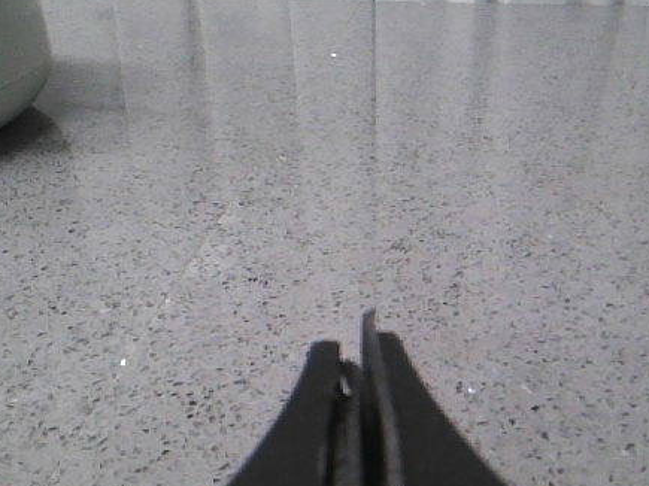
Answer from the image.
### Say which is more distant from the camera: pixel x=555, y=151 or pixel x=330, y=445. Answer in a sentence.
Of pixel x=555, y=151 and pixel x=330, y=445, the one farther from the camera is pixel x=555, y=151.

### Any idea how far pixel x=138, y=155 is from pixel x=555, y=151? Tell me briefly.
Straight-line distance, pixel x=138, y=155 to pixel x=555, y=151: 23.0 cm.

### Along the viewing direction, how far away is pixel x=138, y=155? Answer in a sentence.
The camera is separated from pixel x=138, y=155 by 40.6 cm.

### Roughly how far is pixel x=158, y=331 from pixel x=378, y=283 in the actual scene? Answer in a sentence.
Pixel x=158, y=331 and pixel x=378, y=283 sit about 8.5 cm from each other.

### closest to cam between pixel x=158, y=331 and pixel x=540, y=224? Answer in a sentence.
Checking pixel x=158, y=331 against pixel x=540, y=224, the one with less depth is pixel x=158, y=331.

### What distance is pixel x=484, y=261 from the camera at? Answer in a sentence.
Looking through the camera, pixel x=484, y=261 is about 30.2 cm away.

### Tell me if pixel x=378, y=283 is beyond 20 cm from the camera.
Yes

